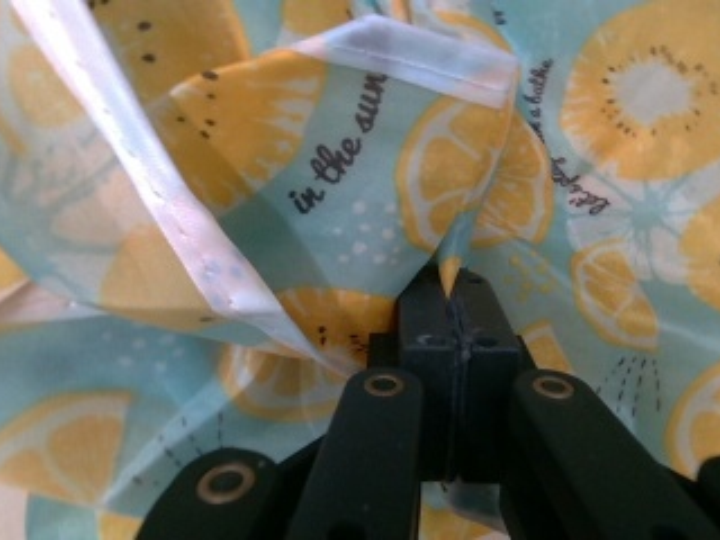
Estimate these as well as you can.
Input: How much larger is the depth of point x=507, y=226 than that of point x=131, y=365? Tell me briefly.
Output: Around 2.4 centimetres, I think.
Input: is the white-bound hem near x=185, y=226 behind point x=343, y=473 depth-wise
Output: Yes
Input: how far away is point x=388, y=219 from the camera in this shot
Answer in a sentence.
Output: It's about 10.1 centimetres away.
Input: Pick the farther one: point x=574, y=230 or point x=124, y=376. Answer in a sentence.
Output: I'd go with point x=574, y=230.
Input: How far is point x=532, y=61 from where the picture was taken? Answer in a sentence.
Output: The camera is 12.6 centimetres from point x=532, y=61.
